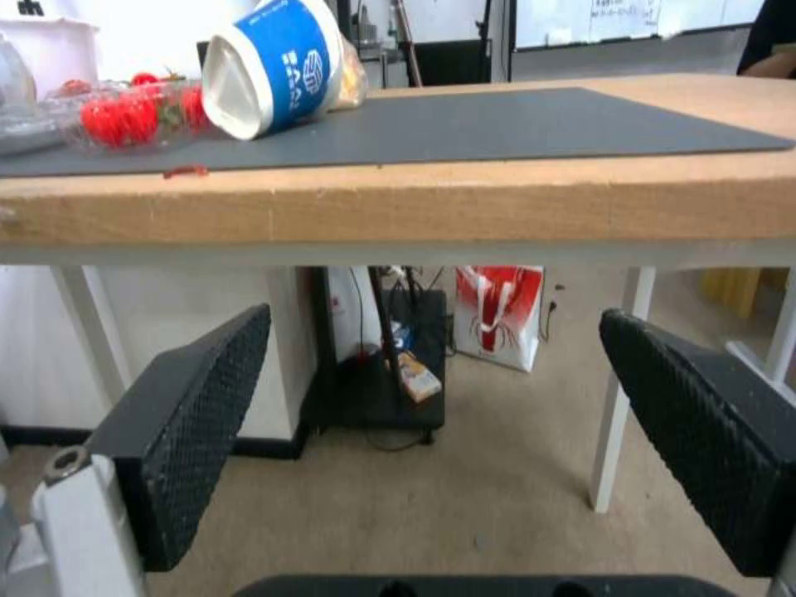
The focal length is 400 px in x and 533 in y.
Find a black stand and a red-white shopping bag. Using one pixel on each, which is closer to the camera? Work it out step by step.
Black stand: pixel (357, 392), depth ~ 117.2 cm
Red-white shopping bag: pixel (496, 317), depth ~ 130.1 cm
Compare the depths: 117.2 < 130.1
Closer: black stand
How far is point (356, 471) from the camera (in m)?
1.052
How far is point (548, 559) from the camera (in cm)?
84.6
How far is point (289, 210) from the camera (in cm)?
17.5
